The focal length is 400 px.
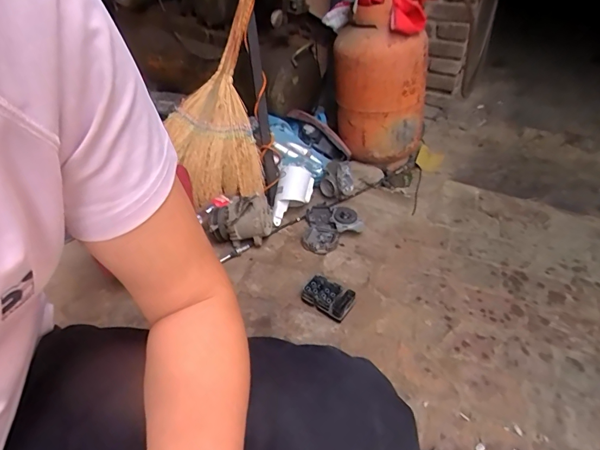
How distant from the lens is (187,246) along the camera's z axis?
322 mm

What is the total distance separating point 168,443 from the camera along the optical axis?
244mm

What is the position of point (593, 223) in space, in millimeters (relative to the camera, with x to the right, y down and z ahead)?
(871, -4, 1175)

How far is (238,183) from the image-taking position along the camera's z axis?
1313 millimetres

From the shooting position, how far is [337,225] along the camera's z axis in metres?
1.23

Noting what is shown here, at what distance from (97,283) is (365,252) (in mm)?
748

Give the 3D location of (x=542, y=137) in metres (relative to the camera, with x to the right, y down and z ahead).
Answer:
(0.935, -0.336, 1.527)

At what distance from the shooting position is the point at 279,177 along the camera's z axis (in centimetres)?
130.0

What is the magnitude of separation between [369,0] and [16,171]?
1280 mm

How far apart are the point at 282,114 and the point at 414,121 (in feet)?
1.58

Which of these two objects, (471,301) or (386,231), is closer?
(471,301)

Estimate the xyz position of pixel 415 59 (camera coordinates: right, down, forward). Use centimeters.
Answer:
(37.8, -54.3, 129.6)

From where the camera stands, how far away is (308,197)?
4.244 ft

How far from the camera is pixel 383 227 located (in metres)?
1.26

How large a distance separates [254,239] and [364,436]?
89.9 centimetres

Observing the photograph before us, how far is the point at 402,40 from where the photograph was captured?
1.26m

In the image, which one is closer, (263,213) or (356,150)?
(263,213)

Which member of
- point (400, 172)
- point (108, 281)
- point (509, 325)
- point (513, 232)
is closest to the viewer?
point (509, 325)

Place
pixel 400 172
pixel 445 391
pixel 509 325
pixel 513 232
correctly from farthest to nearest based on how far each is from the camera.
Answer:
pixel 400 172
pixel 513 232
pixel 509 325
pixel 445 391

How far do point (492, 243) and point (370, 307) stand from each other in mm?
482

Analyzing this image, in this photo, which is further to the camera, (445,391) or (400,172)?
(400,172)

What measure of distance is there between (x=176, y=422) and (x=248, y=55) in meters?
1.27

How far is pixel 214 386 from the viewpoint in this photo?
10.97 inches
